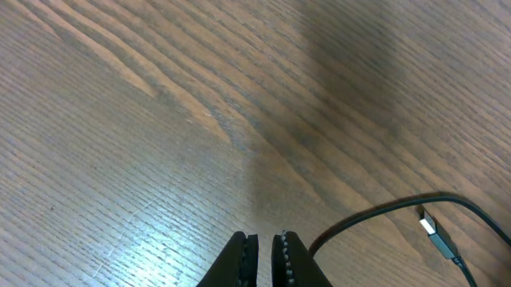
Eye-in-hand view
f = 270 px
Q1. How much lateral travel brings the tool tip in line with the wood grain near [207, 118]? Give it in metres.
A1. 0.040 m to the left.

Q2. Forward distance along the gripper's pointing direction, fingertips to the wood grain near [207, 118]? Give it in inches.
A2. 4.2 in.

